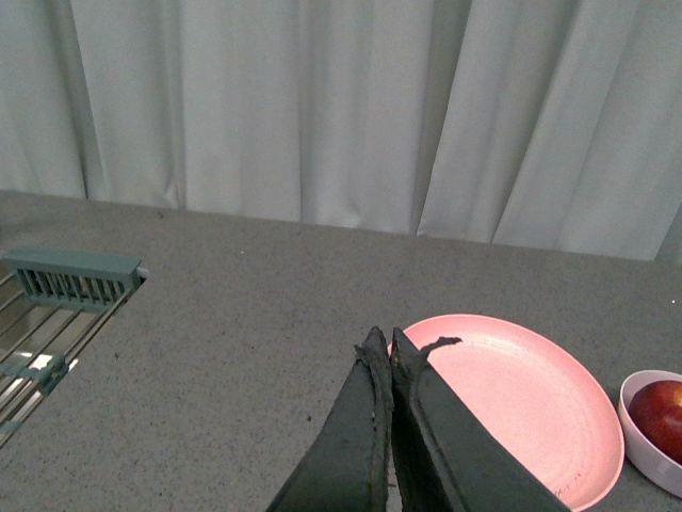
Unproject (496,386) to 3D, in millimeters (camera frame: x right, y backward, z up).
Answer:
(166, -451, -132)

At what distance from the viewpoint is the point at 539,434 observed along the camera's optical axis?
405mm

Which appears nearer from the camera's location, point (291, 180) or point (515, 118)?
point (515, 118)

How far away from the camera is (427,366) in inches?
3.34

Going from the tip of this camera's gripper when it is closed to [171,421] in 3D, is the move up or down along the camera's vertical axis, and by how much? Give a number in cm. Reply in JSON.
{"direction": "down", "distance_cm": 13.4}

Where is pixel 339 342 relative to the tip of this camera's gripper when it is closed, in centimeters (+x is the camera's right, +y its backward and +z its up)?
(-1.1, -40.0, -7.6)

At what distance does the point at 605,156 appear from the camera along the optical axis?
0.625 meters

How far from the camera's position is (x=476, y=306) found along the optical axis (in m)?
0.574

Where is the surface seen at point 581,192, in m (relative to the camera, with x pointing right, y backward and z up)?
(0.378, -0.661, 0.109)

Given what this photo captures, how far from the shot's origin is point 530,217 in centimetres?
68.2

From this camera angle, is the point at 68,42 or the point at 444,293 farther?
the point at 68,42

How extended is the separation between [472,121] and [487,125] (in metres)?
0.024

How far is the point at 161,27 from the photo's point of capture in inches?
24.32

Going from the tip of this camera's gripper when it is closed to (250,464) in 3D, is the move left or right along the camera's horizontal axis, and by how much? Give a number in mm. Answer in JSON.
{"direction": "left", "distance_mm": 88}

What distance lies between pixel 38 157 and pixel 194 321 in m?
0.498

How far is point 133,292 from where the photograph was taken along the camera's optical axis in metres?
0.618

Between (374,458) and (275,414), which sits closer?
(374,458)

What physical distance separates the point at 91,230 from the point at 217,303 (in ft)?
1.009

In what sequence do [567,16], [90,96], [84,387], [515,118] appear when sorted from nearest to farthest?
[84,387] → [567,16] → [515,118] → [90,96]

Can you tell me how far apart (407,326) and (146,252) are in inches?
16.21

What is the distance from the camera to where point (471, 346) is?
0.496 metres

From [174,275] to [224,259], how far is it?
0.075 m

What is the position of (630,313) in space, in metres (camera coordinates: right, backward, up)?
(0.402, -0.583, -0.070)

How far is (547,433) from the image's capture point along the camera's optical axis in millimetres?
407

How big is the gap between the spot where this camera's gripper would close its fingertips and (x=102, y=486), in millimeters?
366

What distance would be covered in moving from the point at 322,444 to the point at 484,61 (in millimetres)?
612

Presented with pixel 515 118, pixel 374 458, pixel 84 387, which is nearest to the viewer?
pixel 374 458
